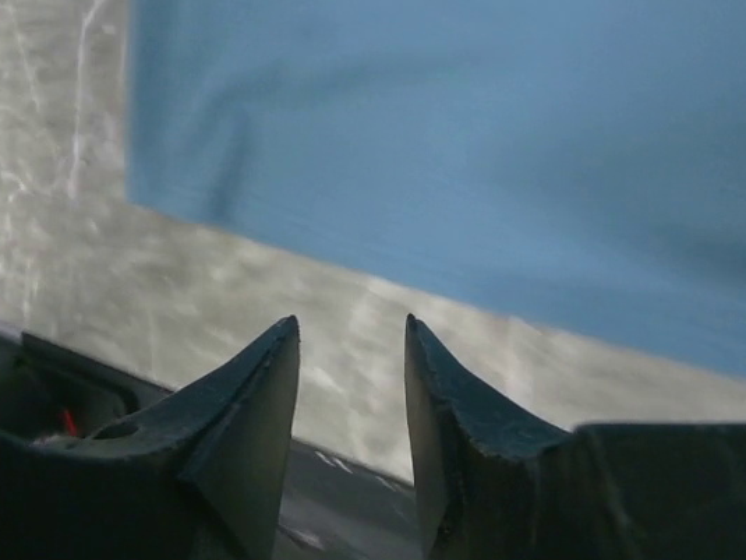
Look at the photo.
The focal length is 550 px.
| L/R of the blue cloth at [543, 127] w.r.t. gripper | Right |
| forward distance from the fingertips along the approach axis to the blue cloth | 88 mm |
